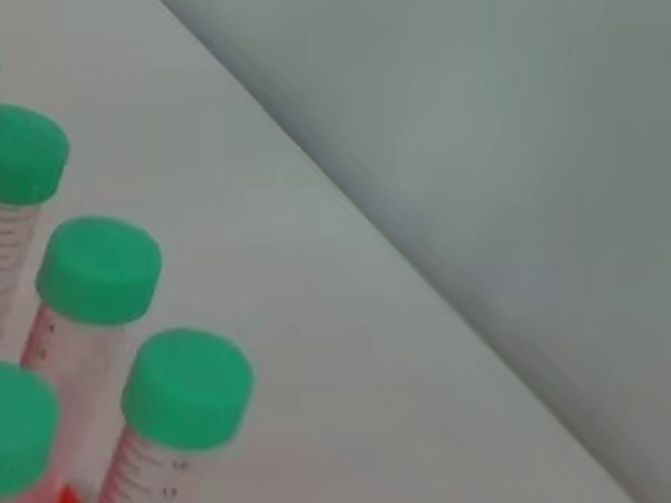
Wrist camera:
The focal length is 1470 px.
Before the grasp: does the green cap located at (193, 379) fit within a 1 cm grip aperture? no
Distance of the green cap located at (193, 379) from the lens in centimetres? 27.0
